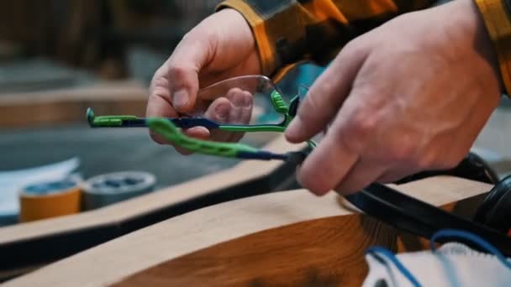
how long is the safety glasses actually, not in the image 5.9 in
